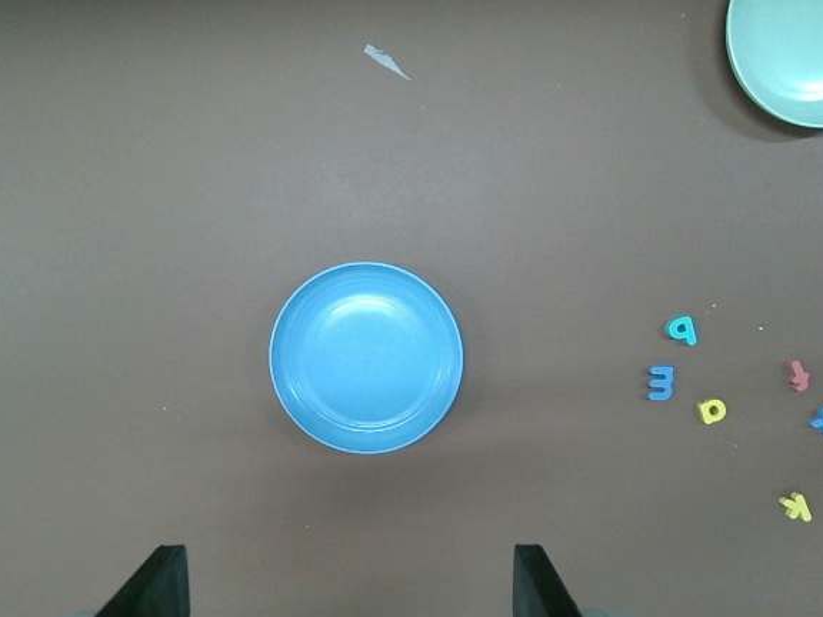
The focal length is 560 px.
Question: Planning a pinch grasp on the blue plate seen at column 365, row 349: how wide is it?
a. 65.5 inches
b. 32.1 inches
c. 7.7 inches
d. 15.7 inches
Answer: c.

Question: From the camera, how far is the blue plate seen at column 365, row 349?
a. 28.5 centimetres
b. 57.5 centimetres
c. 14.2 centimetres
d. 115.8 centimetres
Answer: b.

